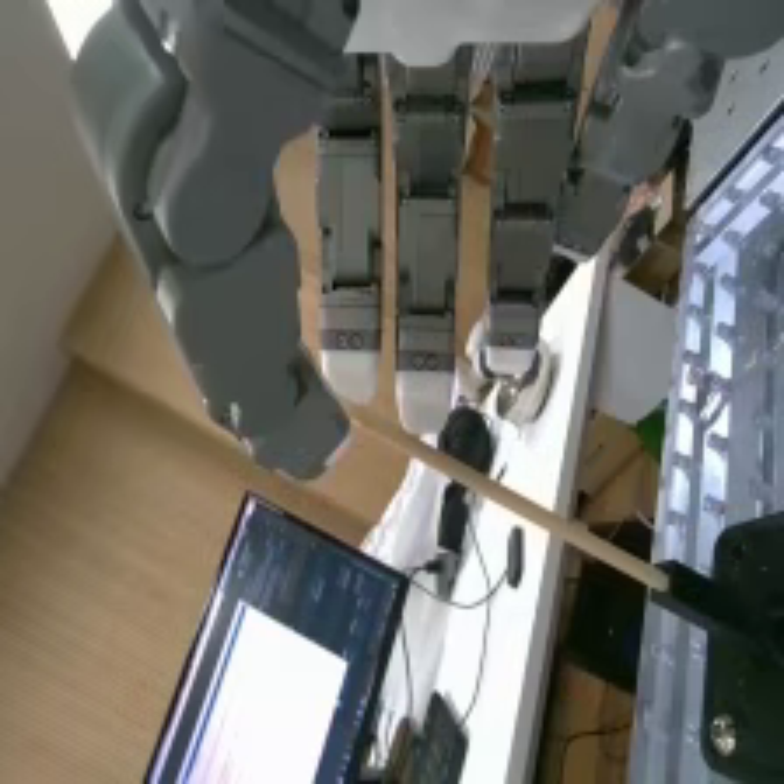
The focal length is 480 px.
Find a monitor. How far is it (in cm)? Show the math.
Location: (281, 680)
Edges: (198, 638), (376, 701)
Size in pixels = √((376 - 198)² + (701 - 638)²) = 189 px
Physical size ≈ 32.3 cm
Distance from the camera = focal length · physical size / size in pixels = 480 · 32.3 / 189 = 82.0 cm
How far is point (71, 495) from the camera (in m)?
2.439
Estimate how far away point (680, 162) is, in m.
1.893
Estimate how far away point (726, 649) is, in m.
0.178
